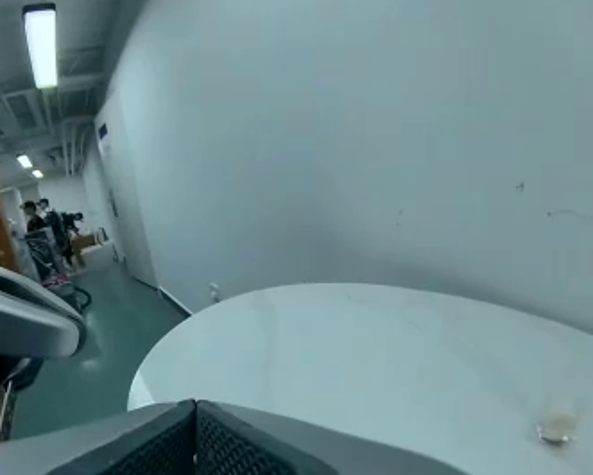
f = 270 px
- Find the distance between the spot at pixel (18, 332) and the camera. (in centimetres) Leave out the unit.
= 8.1
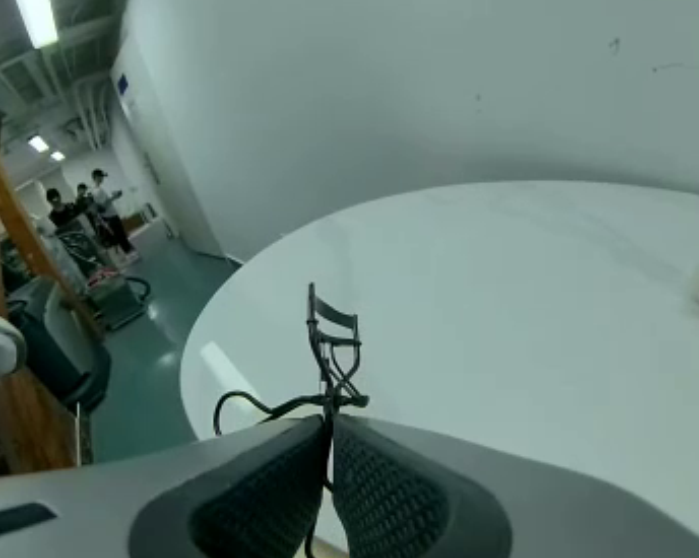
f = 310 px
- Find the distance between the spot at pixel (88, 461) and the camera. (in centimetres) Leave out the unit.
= 96.5
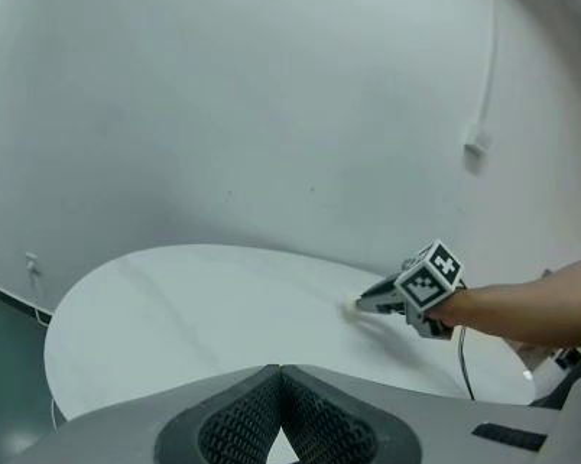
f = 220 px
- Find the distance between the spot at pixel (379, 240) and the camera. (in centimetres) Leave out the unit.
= 74.9
